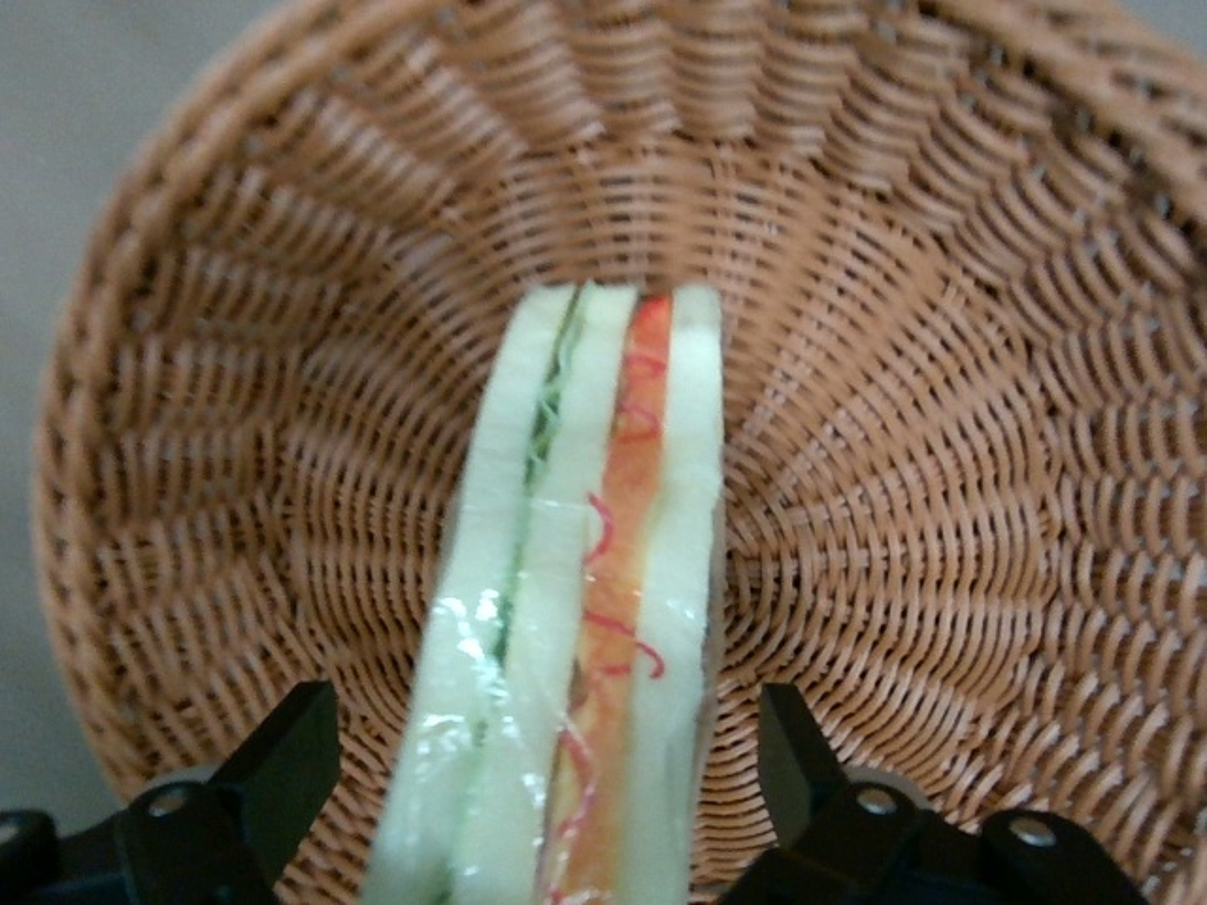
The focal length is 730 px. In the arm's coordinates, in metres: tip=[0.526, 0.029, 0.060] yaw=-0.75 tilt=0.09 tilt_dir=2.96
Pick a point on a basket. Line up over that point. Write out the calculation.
Basket: pixel (906, 378)
Spot straight below the gripper: (554, 696)
Offset right in the picture ~ 0.086 m
Offset up in the picture ~ 0.066 m
Picture right, in the arm's axes = (cos(yaw), sin(yaw)) = (cos(-0.75), sin(-0.75)) = (0.732, -0.682)
Picture up, in the arm's axes = (-sin(yaw), cos(yaw)) = (0.682, 0.732)
Move = offset right * picture right + offset up * picture up = 0.086 * (0.732, -0.682) + 0.066 * (0.682, 0.732) = (0.108, -0.010) m
Target = tip + move = (0.526, 0.029) + (0.108, -0.010) = (0.634, 0.019) m
Length of the move = sqrt(0.108**2 + (-0.010)**2) = 0.108 m
Lined up already (within 0.02 m)? 0.108 >= 0.02, so no
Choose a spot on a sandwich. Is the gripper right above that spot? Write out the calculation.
Sandwich: pixel (587, 623)
Spot straight below the gripper: (554, 696)
Offset right in the picture ~ 0.011 m
Offset up in the picture ~ 0.031 m
Picture right, in the arm's axes = (cos(yaw), sin(yaw)) = (cos(-0.75), sin(-0.75)) = (0.732, -0.682)
Picture up, in the arm's axes = (-sin(yaw), cos(yaw)) = (0.682, 0.732)
Move = offset right * picture right + offset up * picture up = 0.011 * (0.732, -0.682) + 0.031 * (0.682, 0.732) = (0.029, 0.015) m
Target = tip + move = (0.526, 0.029) + (0.029, 0.015) = (0.555, 0.044) m
Length of the move = sqrt(0.029**2 + 0.015**2) = 0.033 m
Lined up (within 0.02 m)? 0.033 >= 0.02, so no
